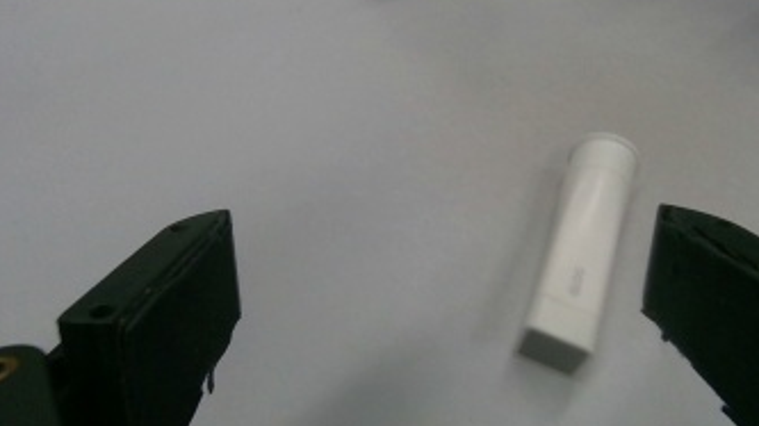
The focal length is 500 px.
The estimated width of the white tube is 2.0 cm.
